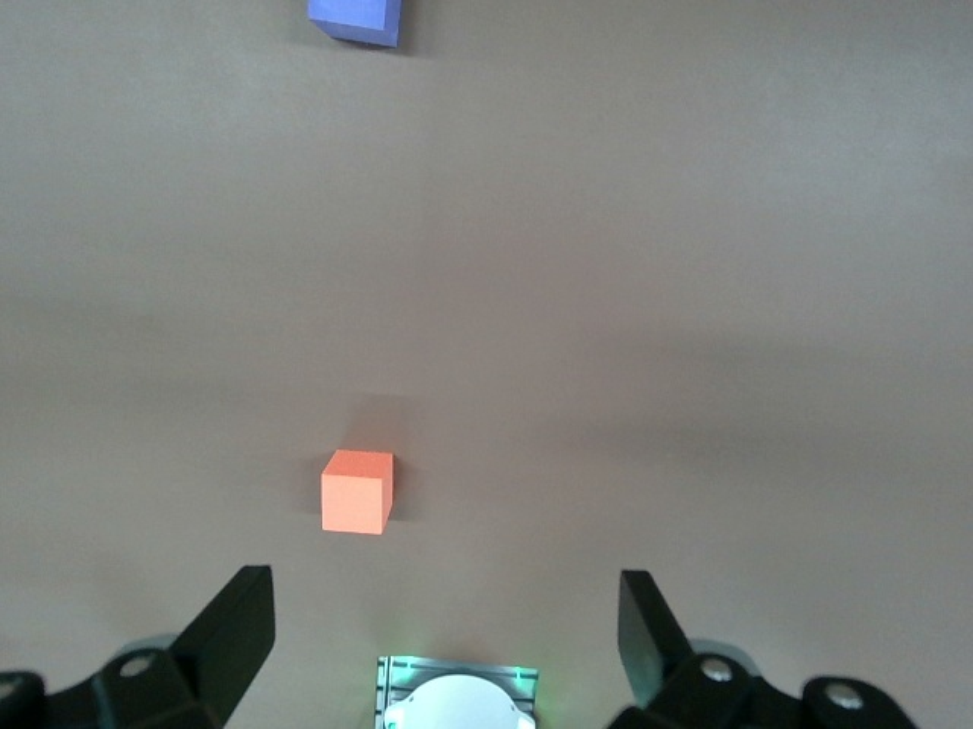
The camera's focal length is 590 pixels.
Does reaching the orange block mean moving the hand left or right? Hmm, left.
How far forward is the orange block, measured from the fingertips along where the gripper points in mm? Roughly 409 mm ahead of the tips.
